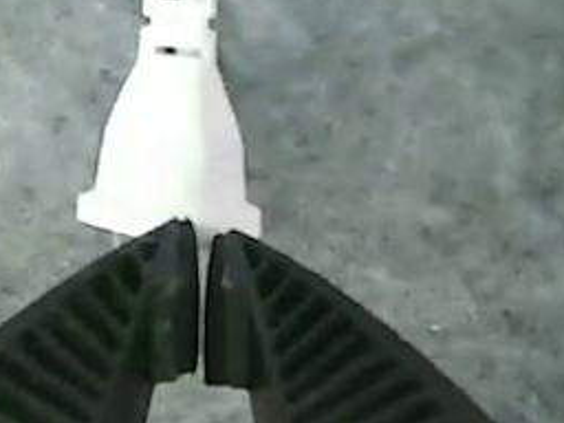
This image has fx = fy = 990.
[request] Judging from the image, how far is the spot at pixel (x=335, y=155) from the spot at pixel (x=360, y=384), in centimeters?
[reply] 4.8 cm.
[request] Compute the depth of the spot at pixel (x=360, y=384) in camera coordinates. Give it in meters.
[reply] 0.103 m.
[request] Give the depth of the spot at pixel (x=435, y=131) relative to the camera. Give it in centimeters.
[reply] 14.3 cm.
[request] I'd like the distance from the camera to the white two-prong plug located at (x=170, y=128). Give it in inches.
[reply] 5.2 in.
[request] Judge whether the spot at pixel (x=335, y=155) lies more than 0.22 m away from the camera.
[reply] Nope.
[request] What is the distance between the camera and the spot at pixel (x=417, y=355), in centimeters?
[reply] 10.6 cm.
